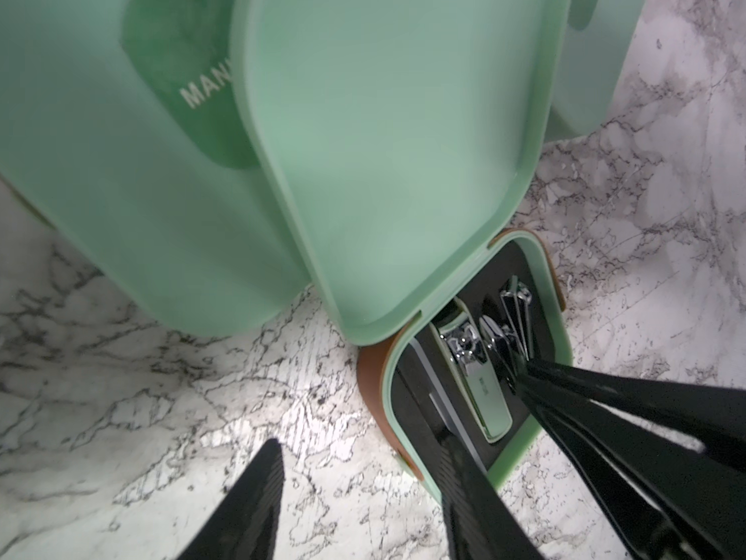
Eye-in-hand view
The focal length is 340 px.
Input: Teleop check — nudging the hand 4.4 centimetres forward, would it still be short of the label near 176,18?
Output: No
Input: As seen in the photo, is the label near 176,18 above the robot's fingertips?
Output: Yes
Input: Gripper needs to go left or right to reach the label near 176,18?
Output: left
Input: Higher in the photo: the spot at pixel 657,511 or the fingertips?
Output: The fingertips
